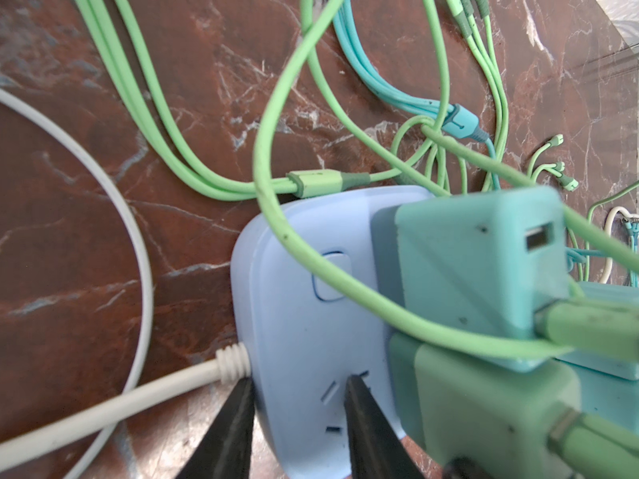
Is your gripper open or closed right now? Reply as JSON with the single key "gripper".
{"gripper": "open"}

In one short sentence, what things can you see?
I can see a power strip, plugged-in adapters, several cables and a marbled surface.

Which one is more distant from the lens: the blue socket at (291, 298) or pixel (278, 19)?
Pixel (278, 19)

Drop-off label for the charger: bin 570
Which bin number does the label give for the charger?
Bin 570

Would you say pixel (367, 320) is behind pixel (597, 428), depth-wise, from the camera's view? (Y/N)
Y

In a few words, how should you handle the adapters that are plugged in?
Grip the body, don't pull the cable.

